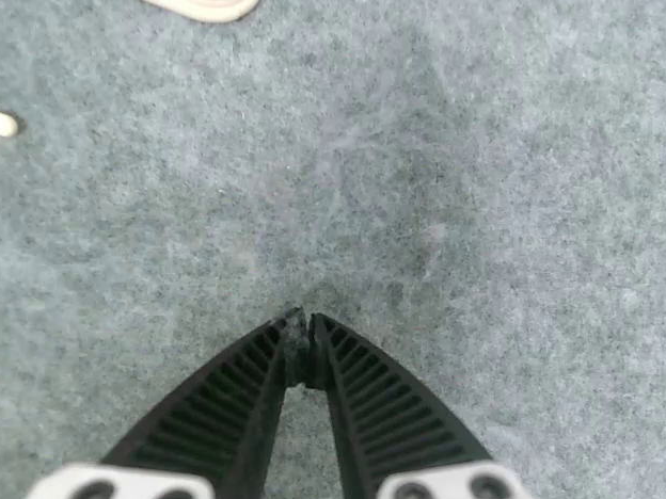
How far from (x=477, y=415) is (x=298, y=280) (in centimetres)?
7.7

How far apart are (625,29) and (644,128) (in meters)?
0.043

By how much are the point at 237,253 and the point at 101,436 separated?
6.0 cm

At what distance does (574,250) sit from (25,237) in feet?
0.591

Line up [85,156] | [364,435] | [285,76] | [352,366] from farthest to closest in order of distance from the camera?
[285,76] → [85,156] → [352,366] → [364,435]

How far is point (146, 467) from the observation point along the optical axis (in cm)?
7.7

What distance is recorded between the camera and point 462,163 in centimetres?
16.9

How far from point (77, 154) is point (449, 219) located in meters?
0.116

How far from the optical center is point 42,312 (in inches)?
4.99

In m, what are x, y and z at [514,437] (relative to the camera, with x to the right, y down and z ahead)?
(0.063, 0.065, 0.165)

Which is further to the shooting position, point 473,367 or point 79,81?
point 473,367

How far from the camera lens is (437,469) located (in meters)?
0.076

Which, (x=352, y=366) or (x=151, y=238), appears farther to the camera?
(x=151, y=238)

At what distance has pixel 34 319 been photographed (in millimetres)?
126

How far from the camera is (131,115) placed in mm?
139

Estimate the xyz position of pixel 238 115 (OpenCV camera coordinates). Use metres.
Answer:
(-0.029, -0.041, 0.149)

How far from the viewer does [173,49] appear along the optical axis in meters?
0.145

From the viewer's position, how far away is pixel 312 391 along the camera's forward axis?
0.146 meters

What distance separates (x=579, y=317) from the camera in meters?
0.179

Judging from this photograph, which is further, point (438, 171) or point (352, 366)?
point (438, 171)

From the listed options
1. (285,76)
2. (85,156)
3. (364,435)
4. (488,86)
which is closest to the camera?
(364,435)

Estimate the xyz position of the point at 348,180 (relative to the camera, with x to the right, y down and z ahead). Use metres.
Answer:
(0.005, -0.022, 0.156)

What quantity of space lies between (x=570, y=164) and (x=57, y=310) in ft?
0.590
